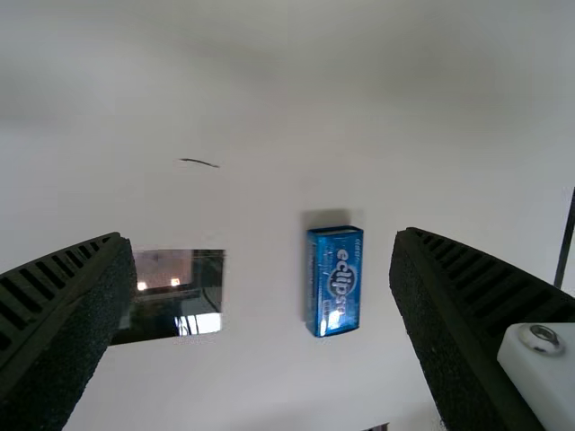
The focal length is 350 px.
What's the minimum gripper opening that fits around the blue box?
[A] 14 centimetres
[B] 2 centimetres
[C] 4 centimetres
[D] 7 centimetres
=> C
How long is the blue box in reality?
[A] 13 centimetres
[B] 8 centimetres
=> B
What is the depth value of the blue box?
[A] 45 centimetres
[B] 24 centimetres
=> B
